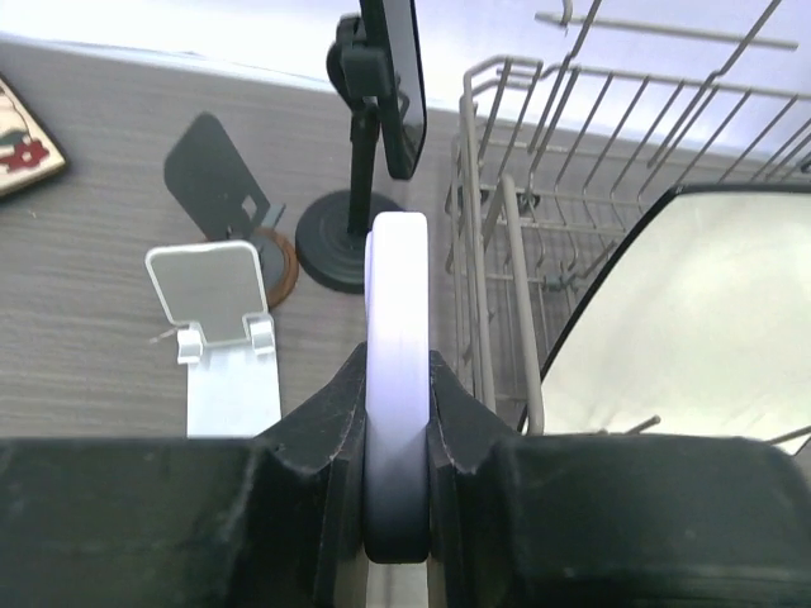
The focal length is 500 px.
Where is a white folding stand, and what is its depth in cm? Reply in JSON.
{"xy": [209, 288], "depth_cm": 31.7}
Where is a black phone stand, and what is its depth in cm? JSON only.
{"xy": [333, 227], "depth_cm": 44.3}
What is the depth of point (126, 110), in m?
0.509
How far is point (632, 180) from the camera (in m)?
0.549
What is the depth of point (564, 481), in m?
0.032
